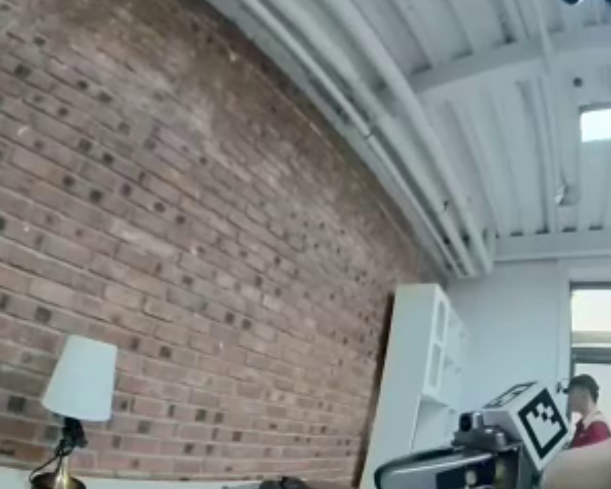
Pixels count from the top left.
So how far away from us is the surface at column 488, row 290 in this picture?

2.78 metres

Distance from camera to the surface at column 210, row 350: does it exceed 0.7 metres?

Yep

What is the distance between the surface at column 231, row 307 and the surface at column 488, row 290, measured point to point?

2.65 metres

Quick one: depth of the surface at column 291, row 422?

1.18 metres

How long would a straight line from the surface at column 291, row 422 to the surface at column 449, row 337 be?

1.31 metres

